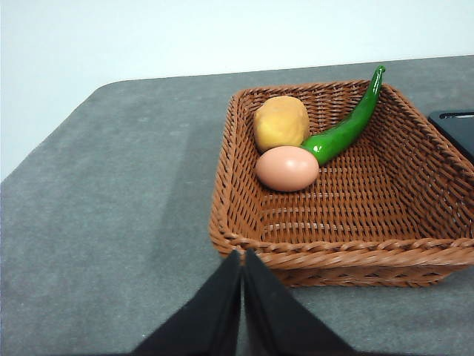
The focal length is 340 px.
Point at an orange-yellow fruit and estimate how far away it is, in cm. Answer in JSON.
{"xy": [281, 122], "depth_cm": 34.6}
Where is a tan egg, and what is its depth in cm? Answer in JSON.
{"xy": [288, 167], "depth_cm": 30.6}
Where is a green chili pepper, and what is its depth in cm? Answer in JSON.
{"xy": [344, 126], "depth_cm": 37.2}
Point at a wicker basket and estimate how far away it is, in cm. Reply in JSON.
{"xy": [348, 248], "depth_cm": 19.7}
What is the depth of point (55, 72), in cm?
68.0
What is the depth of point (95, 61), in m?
0.672
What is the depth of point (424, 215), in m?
0.278
